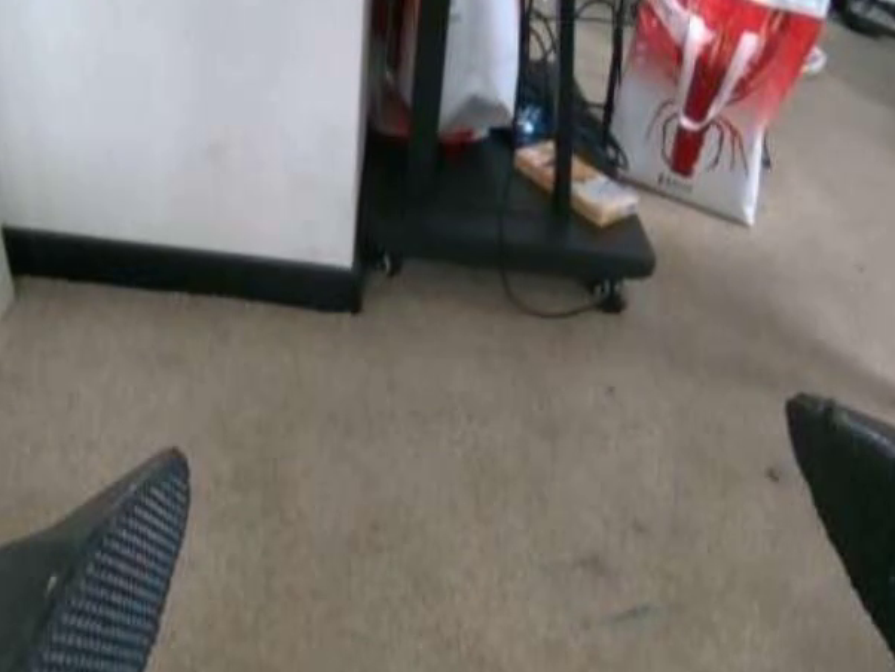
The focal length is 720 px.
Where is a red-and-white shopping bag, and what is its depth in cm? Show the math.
Pixel: (721, 42)
Edge pixels: (629, 54), (777, 106)
Span in the image = √((777 − 629)² + (106 − 54)²) = 157 px
True span ≈ 25.1 cm
Depth = focal length × true span / span in the image = 720 × 25.1 / 157 = 115.1 cm
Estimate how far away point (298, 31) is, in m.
0.774
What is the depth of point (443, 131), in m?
1.073
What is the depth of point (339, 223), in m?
0.879
